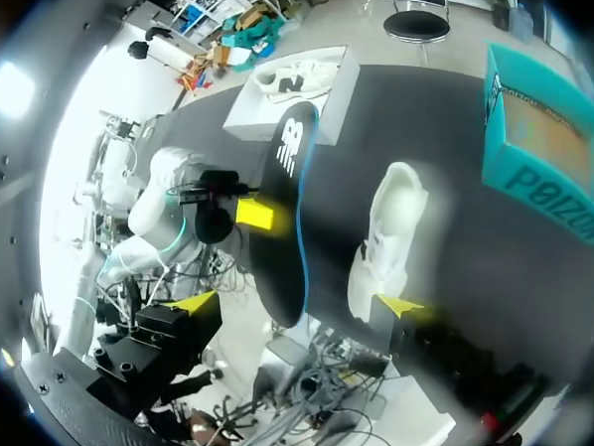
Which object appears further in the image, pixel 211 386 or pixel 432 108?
pixel 211 386

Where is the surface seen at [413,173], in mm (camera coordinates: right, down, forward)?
(187, -79, 293)

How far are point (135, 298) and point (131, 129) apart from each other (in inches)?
59.66

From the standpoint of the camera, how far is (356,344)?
3.125ft

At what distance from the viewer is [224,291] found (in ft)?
5.70

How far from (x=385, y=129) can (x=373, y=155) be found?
74mm

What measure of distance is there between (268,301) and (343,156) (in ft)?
1.22

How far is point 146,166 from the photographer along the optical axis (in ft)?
5.04

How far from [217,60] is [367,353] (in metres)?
3.91

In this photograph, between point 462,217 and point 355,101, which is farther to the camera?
point 355,101

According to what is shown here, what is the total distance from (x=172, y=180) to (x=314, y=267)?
34.4 cm

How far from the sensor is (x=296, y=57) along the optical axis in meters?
0.50

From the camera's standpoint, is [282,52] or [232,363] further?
[282,52]

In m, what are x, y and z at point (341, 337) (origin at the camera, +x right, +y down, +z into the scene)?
(0.238, 0.619, 0.999)

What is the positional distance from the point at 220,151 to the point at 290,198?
71.3 cm

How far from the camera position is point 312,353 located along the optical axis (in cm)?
106.3

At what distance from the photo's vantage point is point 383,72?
17.30 inches

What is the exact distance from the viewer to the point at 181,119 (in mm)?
1200

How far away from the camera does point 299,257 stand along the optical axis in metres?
0.20

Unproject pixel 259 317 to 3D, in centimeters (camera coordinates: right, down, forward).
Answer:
(-28.7, 72.7, 148.7)

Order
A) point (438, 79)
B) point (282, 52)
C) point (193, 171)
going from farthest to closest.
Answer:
point (282, 52) → point (438, 79) → point (193, 171)

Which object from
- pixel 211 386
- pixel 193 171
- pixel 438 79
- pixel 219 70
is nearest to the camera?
pixel 193 171

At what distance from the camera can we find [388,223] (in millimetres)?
339
